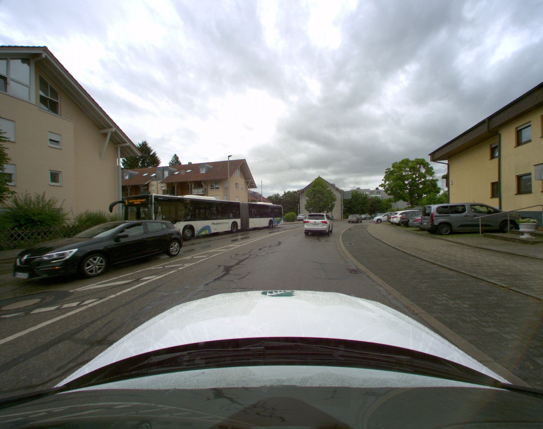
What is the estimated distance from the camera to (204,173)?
131ft

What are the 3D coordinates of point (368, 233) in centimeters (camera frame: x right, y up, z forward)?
(715, -153, 1564)

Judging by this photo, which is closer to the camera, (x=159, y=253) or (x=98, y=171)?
(x=159, y=253)

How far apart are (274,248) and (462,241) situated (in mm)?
8291

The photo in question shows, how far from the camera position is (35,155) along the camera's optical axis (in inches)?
551

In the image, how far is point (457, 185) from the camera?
63.6 feet

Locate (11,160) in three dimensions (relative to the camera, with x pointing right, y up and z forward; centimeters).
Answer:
(-1372, 270, 1057)

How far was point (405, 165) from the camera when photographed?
3528 cm

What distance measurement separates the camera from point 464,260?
19.5 feet

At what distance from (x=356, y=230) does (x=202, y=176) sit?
30261 mm

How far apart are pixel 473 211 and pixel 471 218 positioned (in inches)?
17.2

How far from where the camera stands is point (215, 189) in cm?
3829

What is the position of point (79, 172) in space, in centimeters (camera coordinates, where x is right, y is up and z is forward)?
(-1642, 335, 1701)

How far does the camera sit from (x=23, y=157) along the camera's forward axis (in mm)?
13430

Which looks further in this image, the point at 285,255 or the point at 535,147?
the point at 535,147

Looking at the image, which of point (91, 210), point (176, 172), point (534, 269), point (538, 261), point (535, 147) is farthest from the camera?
point (176, 172)

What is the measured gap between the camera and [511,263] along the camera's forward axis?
5360 millimetres

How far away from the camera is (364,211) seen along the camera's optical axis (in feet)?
211

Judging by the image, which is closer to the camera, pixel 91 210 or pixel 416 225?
pixel 416 225

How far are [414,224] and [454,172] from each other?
9.95 metres

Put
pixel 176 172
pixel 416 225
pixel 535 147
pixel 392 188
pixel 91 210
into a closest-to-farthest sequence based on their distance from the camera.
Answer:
1. pixel 535 147
2. pixel 416 225
3. pixel 91 210
4. pixel 392 188
5. pixel 176 172

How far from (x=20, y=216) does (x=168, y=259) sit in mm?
11435

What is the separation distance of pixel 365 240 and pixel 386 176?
29274 millimetres
